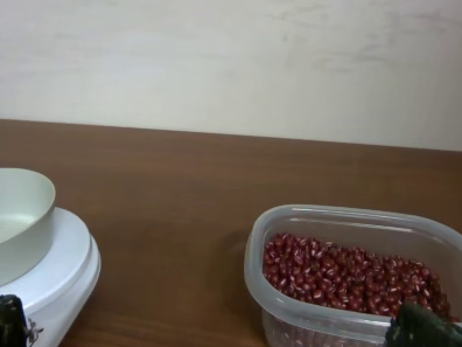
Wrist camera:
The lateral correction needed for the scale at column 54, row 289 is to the left.
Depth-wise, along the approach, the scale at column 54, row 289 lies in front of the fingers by 0.147 meters.
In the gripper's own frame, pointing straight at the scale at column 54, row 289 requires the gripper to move down.
